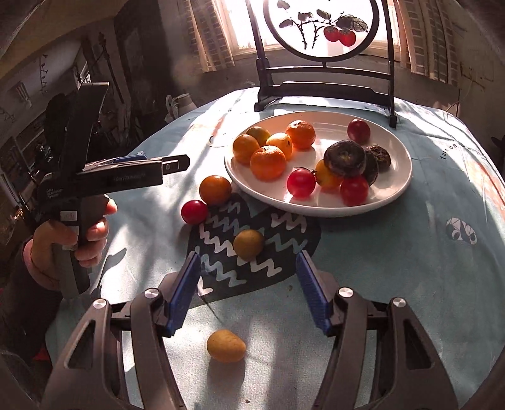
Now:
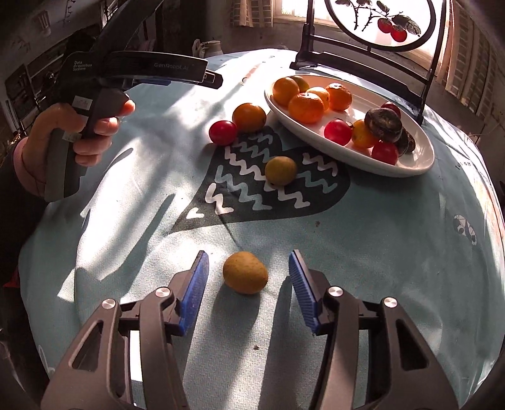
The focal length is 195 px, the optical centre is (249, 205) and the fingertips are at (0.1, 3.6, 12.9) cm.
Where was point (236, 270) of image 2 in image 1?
[218, 344]
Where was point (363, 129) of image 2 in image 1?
[326, 170]
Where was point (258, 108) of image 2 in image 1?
[220, 180]
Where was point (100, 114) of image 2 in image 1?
[88, 222]
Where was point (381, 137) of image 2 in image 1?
[344, 175]
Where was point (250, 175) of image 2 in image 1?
[224, 252]
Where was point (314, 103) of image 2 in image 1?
[272, 157]
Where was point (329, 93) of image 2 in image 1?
[290, 135]
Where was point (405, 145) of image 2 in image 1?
[374, 171]
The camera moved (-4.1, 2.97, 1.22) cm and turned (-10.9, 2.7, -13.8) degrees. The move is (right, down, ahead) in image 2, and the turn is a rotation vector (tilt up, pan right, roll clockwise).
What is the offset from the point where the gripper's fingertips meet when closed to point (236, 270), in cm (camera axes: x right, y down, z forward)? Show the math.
Same point in image 1: (218, 344)
Lens distortion: too large to triangulate
Depth ≈ 10.7 cm
Right of the camera = (x − centre x) × depth / focal length = (236 − 249) × 10.7 / 195 = -0.7 cm
Down from the camera = (y − centre y) × depth / focal length = (270 − 205) × 10.7 / 195 = 3.6 cm
From the fingertips = (right, down, depth) − fingertips = (-0.7, 3.6, 10.7) − (0.1, 3.6, 12.9) = (-0.8, 0.0, -2.2) cm
Between the fingers? yes
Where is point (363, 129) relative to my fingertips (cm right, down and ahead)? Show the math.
Same point in image 1: (326, 170)
Lens distortion: too large to triangulate
Depth ≈ 17.3 cm
Right of the camera ≈ 12.3 cm
Down from the camera ≈ -8.3 cm
From the fingertips = (right, down, depth) − fingertips = (12.3, -8.3, 17.3) − (0.1, 3.6, 12.9) = (12.2, -11.9, 4.4) cm
Between the fingers? no
